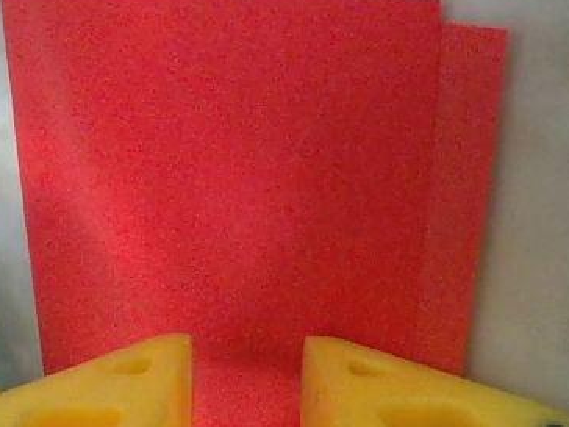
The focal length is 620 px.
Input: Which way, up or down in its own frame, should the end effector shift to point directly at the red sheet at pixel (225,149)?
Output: Up
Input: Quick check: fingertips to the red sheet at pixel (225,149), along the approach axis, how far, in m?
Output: Approximately 0.014 m
